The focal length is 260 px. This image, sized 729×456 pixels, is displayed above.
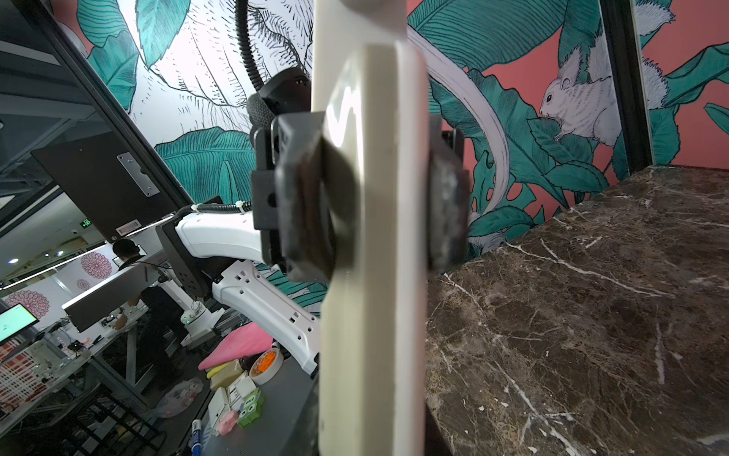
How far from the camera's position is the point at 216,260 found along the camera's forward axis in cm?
36.9

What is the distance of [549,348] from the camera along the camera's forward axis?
0.38m

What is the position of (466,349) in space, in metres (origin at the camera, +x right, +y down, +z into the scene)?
(0.183, 0.184, 0.444)

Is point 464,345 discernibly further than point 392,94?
Yes

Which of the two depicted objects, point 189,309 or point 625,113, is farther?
point 189,309

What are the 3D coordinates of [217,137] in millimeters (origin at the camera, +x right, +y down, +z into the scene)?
(-333, -213, 591)

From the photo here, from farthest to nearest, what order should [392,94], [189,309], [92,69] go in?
1. [189,309]
2. [92,69]
3. [392,94]

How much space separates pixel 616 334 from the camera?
345 mm

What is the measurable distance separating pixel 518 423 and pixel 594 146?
0.80 metres

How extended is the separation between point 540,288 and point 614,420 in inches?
8.47

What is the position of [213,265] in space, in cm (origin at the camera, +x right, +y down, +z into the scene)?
(-21.1, 3.9, 36.5)

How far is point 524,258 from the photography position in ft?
1.81

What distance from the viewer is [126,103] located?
0.56 meters

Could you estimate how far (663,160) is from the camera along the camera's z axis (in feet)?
1.92

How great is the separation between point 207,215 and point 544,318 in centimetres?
52.7

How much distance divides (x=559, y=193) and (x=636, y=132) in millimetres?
191

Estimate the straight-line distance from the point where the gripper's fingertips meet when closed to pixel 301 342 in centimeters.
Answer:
30.8

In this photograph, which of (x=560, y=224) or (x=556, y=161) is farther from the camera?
(x=556, y=161)

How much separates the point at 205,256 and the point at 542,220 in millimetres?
770

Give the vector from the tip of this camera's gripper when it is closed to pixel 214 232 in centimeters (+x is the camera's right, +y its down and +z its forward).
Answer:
(-18.3, -5.5, 22.7)

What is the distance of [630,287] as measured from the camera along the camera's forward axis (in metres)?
0.39

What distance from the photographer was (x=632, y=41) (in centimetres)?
53.0

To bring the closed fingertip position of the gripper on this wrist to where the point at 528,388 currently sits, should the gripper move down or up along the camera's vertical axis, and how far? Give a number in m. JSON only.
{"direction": "down", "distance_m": 0.143}

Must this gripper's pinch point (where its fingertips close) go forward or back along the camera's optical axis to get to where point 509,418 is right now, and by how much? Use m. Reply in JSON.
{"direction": "back", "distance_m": 0.018}

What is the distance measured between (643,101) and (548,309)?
51.7cm

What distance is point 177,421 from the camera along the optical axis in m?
2.13

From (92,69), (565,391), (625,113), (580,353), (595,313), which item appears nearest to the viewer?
(565,391)
